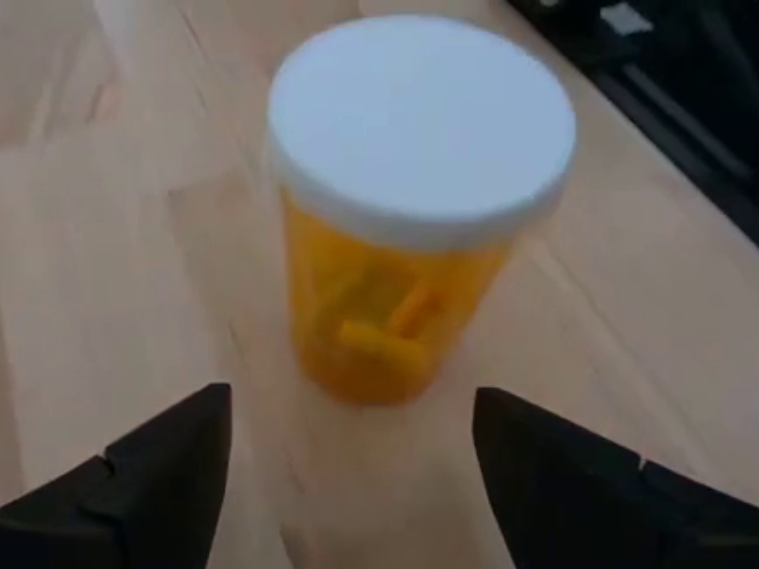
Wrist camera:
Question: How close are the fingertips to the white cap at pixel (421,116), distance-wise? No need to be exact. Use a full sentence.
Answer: Measured from the fingertips, the white cap at pixel (421,116) is 0.06m away.

